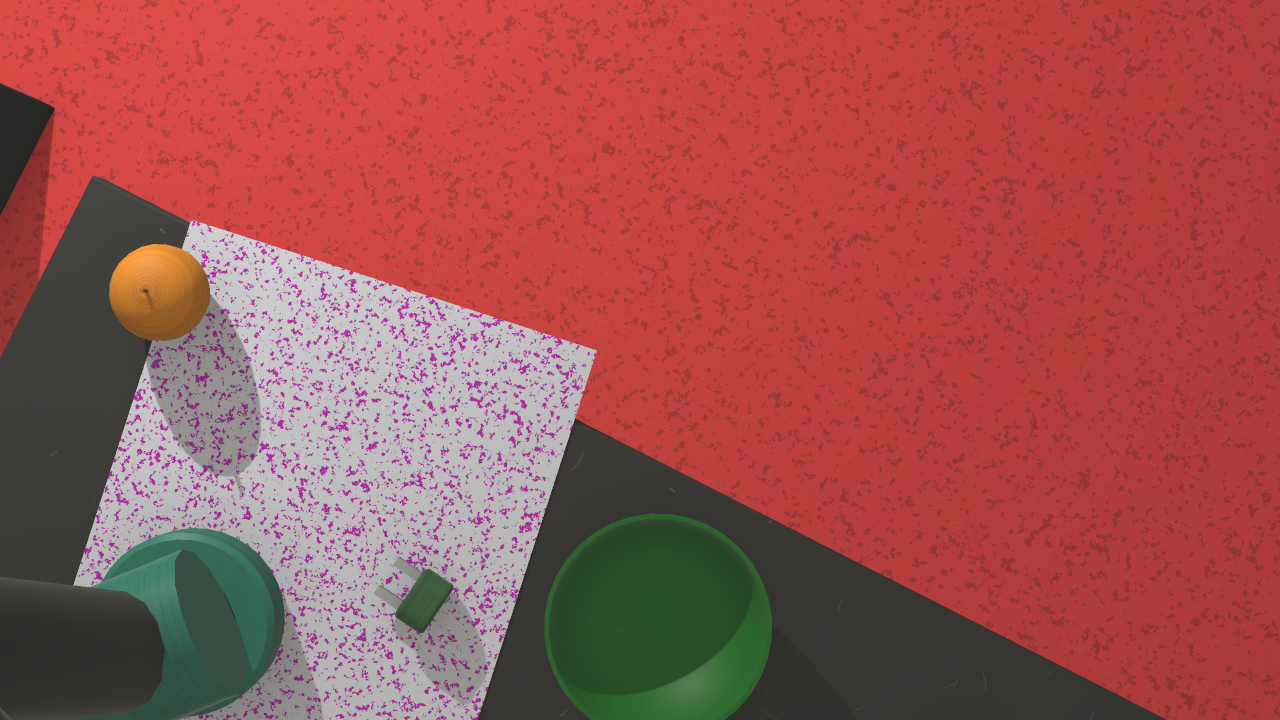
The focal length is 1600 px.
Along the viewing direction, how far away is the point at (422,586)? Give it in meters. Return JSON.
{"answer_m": 1.017}
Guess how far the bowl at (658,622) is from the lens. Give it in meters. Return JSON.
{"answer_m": 1.039}
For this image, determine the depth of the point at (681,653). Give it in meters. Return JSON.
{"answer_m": 1.039}
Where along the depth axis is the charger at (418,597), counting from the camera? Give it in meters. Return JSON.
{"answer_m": 1.017}
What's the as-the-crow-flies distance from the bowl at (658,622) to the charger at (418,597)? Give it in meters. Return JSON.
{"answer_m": 0.155}
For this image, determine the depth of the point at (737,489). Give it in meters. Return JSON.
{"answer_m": 1.728}
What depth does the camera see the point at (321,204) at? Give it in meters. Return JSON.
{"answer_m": 1.727}
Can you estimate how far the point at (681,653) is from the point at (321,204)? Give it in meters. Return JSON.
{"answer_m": 0.860}
